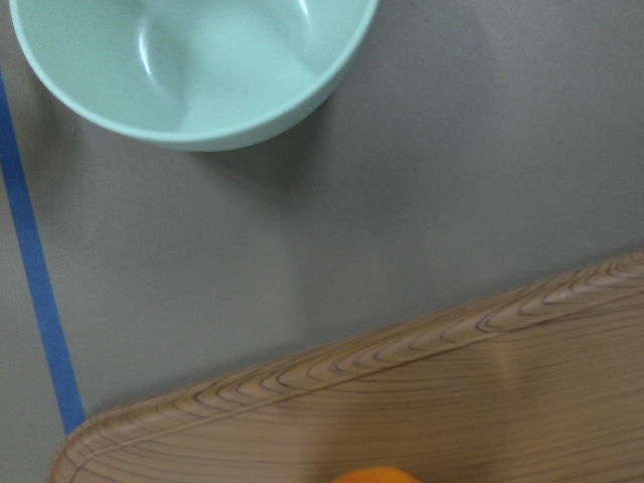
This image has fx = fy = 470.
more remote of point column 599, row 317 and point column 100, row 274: Point column 100, row 274
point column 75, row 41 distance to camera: 18.2 cm
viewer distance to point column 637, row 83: 20.3 cm
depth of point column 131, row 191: 21.1 cm
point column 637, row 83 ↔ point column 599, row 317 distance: 10.6 cm
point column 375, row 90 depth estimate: 21.1 cm
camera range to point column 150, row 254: 20.6 cm
